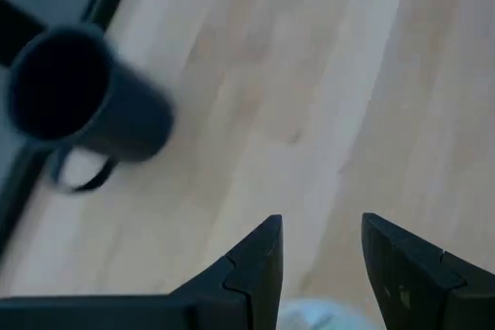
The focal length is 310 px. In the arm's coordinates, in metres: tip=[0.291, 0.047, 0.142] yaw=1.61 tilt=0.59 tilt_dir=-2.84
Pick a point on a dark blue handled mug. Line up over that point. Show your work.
Dark blue handled mug: pixel (83, 104)
Going straight down, the gripper lands at: (337, 231)
Error right in the picture ≈ -0.229 m
Error up in the picture ≈ 0.117 m
Picture right, in the arm's axes = (cos(yaw), sin(yaw)) = (cos(1.61), sin(1.61)) = (-0.039, 0.999)
Picture up, in the arm's axes = (-sin(yaw), cos(yaw)) = (-0.999, -0.039)
Move = error right × picture right + error up × picture up = -0.229 × (-0.039, 0.999) + 0.117 × (-0.999, -0.039) = (-0.108, -0.233) m
Goal = tip + move = (0.291, 0.047) + (-0.108, -0.233) = (0.183, -0.186) m
Distance to move = √((-0.108)² + (-0.233)²) = 0.257 m
Lined up already (within 0.02 m)? 0.257 ≥ 0.02, so no
